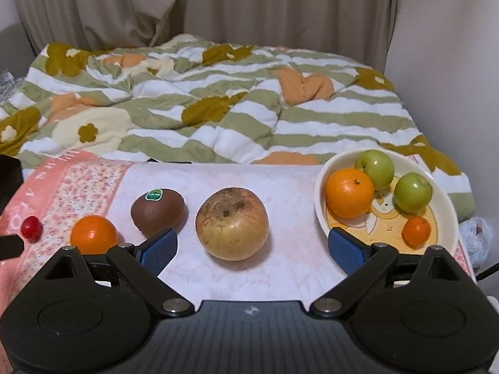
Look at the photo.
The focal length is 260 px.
Moving the brown kiwi the least distance sideways to touch a side border, which border, right or left, would it touch?
Left.

If you reflected this image in a mirror held along its bottom edge, would the reflection show the small red fruit located at 32,228 to the right or left of the brown kiwi?
Left.

Would the small red fruit located at 32,228 be on the left or right hand side of a person facing the camera head-on?
Right.

